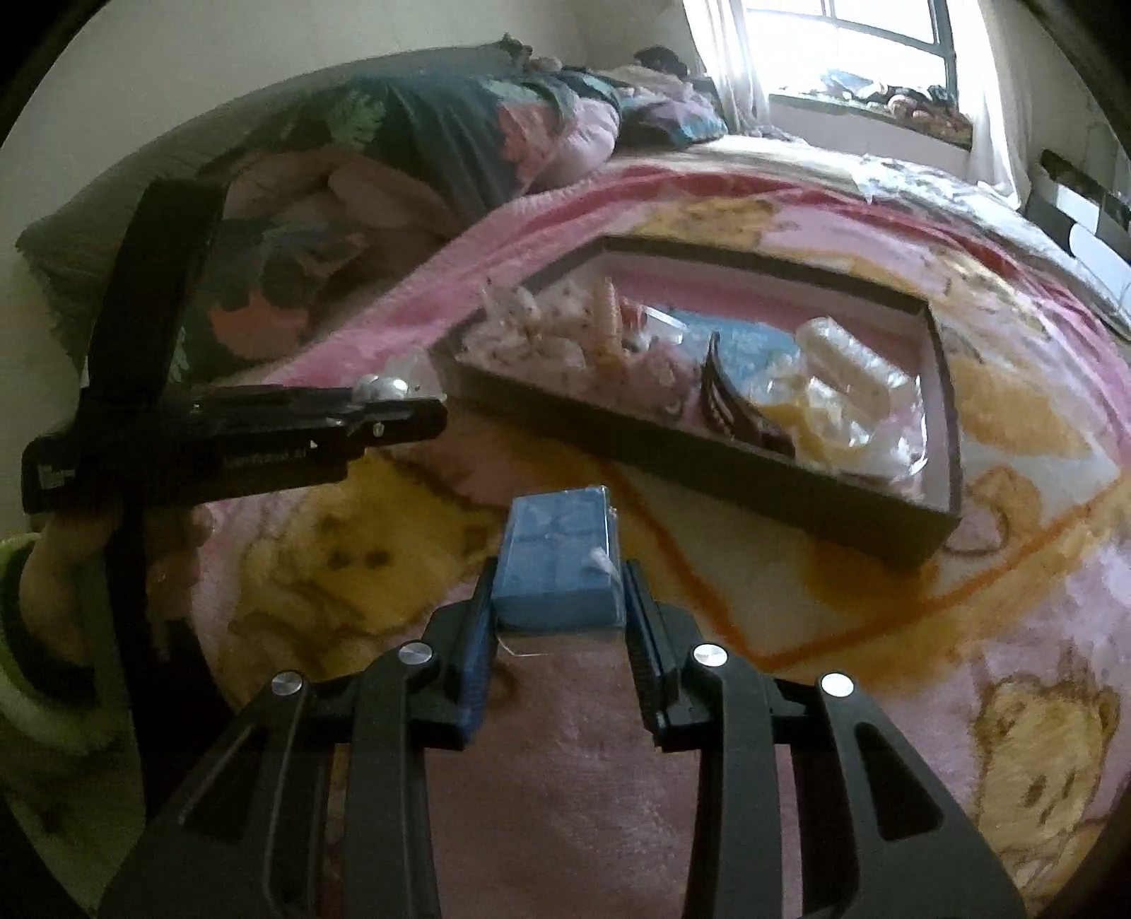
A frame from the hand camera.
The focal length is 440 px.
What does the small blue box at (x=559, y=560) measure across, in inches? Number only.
1.2
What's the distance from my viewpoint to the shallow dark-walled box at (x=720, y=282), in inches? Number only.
13.0
